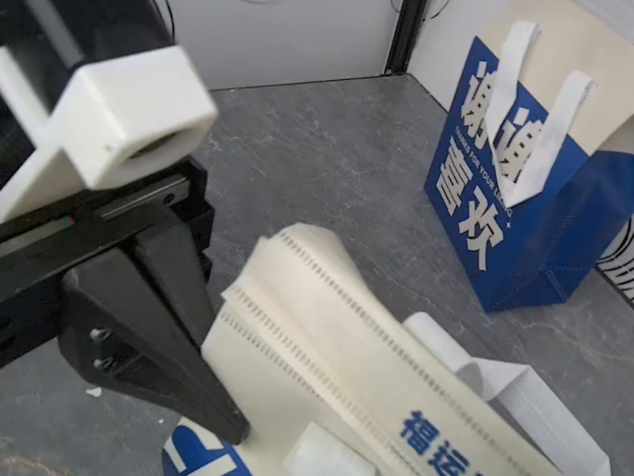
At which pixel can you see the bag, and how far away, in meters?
[441,474], 0.135 meters

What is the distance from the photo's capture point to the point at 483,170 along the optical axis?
1.580ft

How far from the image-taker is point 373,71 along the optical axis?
87.8cm

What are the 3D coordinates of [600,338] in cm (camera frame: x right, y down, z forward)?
(32.3, 10.6, 50.5)

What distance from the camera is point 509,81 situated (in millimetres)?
436

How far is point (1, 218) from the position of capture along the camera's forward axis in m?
0.174

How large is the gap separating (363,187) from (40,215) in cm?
46.0

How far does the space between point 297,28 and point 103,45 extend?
68.8cm

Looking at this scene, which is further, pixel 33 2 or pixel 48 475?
pixel 48 475

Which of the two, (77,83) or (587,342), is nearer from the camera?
(77,83)

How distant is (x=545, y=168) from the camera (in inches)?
15.64

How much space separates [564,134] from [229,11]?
50.3 cm

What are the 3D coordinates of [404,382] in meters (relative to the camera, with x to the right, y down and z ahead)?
(0.027, 0.041, 0.143)

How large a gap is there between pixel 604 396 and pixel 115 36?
20.35 inches

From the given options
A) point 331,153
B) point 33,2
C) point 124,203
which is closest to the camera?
point 33,2

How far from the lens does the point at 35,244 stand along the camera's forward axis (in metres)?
0.173

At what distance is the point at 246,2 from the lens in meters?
0.702

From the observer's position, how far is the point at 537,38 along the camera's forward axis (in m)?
0.432
